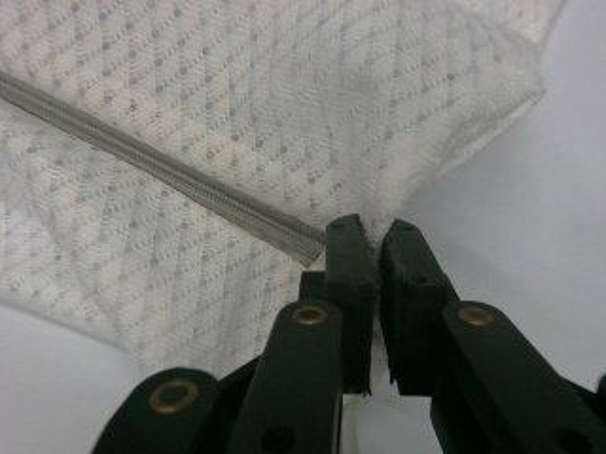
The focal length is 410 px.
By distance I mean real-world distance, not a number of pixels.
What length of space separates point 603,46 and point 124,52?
0.580 ft

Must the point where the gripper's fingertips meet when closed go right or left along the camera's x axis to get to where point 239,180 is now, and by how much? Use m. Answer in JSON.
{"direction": "left", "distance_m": 0.037}

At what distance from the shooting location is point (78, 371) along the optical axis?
0.135 metres

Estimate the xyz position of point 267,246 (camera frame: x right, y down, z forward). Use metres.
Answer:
(-0.010, 0.006, 0.128)

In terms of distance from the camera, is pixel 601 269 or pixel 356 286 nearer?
pixel 356 286

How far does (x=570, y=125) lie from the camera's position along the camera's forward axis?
5.86 inches

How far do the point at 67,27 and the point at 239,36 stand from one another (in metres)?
0.055

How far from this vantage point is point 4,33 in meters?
0.137

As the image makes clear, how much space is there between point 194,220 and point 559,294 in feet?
0.412

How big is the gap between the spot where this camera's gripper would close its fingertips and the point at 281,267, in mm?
29

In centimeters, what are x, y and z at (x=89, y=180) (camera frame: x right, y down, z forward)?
(-6.1, -1.3, 12.3)

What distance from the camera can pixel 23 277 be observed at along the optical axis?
125 millimetres

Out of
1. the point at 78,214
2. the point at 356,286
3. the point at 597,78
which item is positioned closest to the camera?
the point at 356,286

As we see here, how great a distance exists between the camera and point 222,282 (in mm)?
121

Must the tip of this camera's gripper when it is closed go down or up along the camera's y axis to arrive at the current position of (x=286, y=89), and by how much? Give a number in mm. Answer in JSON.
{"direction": "up", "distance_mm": 46}

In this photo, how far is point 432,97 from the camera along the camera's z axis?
0.311 ft

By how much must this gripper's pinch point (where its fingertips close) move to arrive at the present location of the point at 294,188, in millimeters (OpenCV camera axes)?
(-20, -18, 15)

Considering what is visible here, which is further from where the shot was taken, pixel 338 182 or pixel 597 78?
pixel 597 78

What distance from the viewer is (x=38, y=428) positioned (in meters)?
0.131

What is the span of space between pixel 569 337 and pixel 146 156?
0.154 meters

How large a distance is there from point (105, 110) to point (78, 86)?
1.1 centimetres

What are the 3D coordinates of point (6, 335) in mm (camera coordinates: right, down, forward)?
(-94, 35, 138)

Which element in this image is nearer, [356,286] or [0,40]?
[356,286]

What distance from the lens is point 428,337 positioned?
2.94 inches

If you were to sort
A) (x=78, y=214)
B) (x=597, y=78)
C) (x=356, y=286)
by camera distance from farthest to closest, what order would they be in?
(x=597, y=78) → (x=78, y=214) → (x=356, y=286)

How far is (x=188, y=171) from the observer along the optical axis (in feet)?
0.440
